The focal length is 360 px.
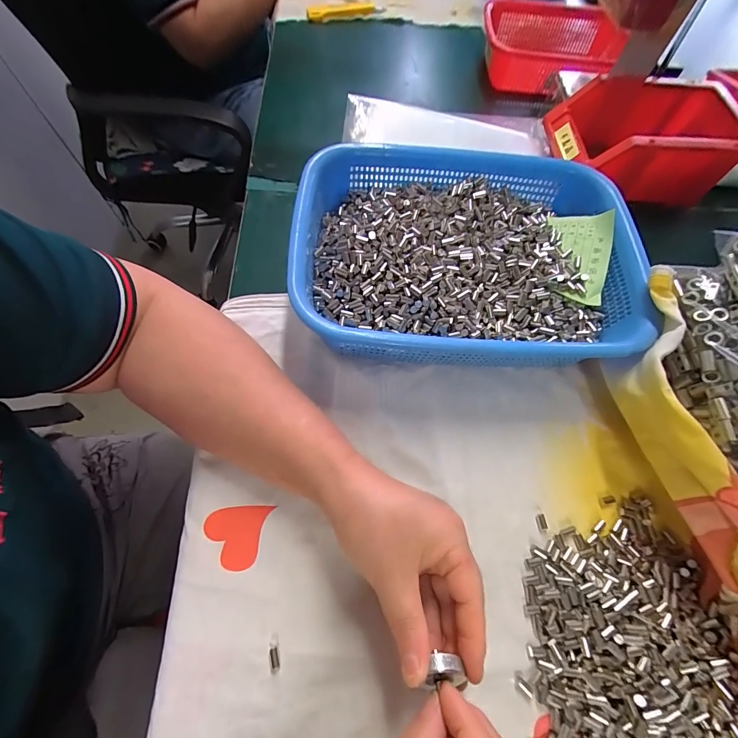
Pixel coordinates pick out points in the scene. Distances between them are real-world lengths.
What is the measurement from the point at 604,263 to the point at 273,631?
389 millimetres

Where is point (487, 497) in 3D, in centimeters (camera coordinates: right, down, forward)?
(9.3, 10.0, 28.1)

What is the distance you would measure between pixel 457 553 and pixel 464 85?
843 mm

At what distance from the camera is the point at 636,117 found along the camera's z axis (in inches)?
16.76

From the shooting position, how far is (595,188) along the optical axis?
0.333 m

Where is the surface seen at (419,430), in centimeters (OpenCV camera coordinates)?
(4.1, 5.0, 29.3)

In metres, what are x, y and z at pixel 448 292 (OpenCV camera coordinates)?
(0.065, -0.063, 0.293)

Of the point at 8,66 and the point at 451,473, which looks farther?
the point at 8,66

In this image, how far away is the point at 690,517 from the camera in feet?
0.757

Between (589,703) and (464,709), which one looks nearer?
(464,709)

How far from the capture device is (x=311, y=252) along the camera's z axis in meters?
0.310

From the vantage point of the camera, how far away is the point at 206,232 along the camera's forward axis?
1224mm

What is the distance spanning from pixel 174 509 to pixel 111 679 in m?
0.157

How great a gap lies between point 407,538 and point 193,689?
0.541ft

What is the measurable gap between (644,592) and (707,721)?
68mm

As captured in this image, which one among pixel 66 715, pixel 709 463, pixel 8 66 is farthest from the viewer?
pixel 8 66

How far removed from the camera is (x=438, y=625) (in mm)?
218

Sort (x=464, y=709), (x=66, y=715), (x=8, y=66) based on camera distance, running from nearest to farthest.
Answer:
1. (x=464, y=709)
2. (x=66, y=715)
3. (x=8, y=66)

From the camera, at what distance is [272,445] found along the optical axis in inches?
8.91

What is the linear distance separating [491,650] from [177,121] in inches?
36.61

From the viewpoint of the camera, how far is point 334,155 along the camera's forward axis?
32.5 centimetres

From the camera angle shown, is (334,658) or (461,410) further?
(461,410)

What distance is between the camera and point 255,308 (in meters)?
0.329
